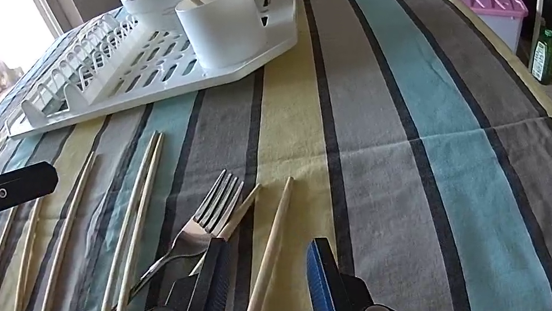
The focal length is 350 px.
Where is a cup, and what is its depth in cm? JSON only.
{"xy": [225, 32], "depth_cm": 27.1}
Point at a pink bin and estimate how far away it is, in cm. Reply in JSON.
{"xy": [494, 1], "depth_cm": 102.0}
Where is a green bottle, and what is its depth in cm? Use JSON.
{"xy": [547, 49], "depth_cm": 98.0}
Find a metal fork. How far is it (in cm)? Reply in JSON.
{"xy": [206, 222], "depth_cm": 19.5}
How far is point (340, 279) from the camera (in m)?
0.10
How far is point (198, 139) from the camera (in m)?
0.25
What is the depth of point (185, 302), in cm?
8.3
